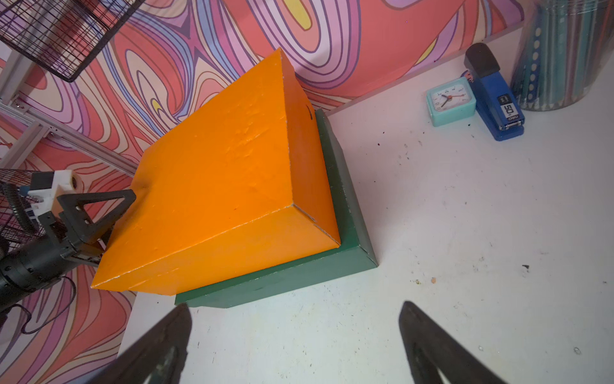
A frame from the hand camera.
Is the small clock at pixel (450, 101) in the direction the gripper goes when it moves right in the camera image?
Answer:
yes
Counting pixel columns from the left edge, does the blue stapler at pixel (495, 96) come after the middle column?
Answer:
yes
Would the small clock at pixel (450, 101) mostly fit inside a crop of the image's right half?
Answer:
yes
